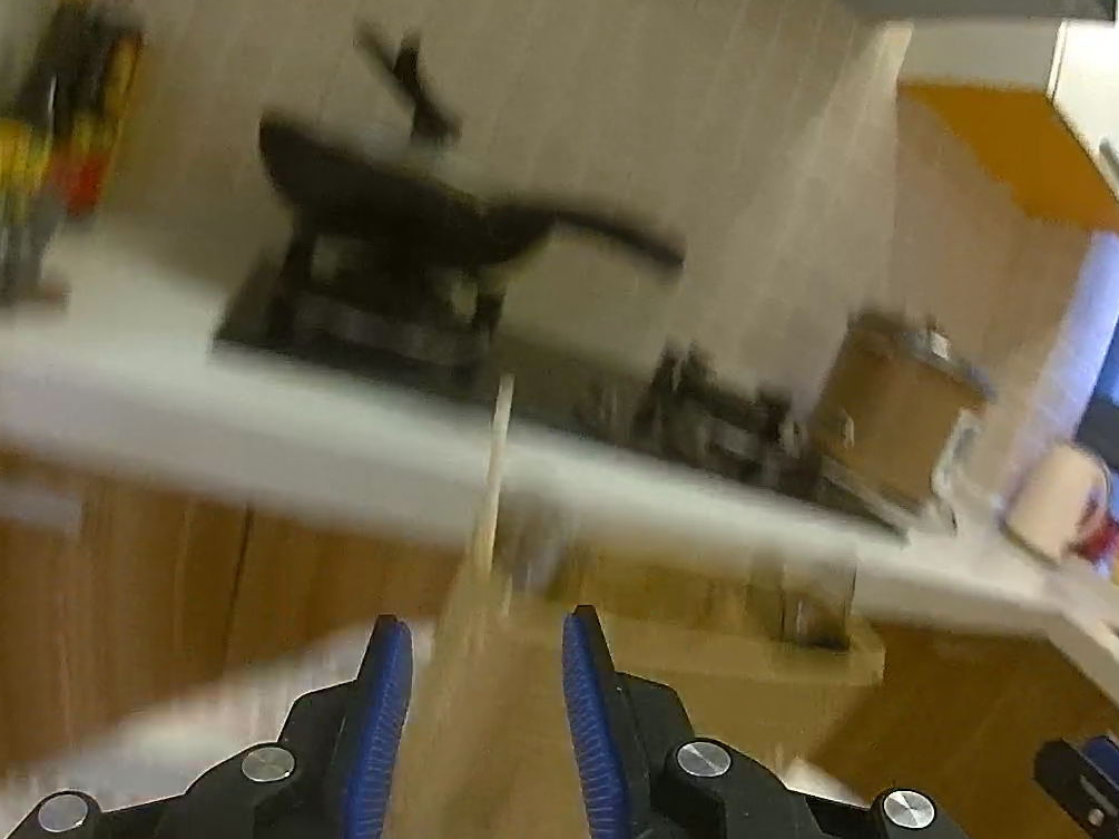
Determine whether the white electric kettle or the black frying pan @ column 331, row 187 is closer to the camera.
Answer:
the black frying pan
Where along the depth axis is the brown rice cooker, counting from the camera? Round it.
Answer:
84 centimeters
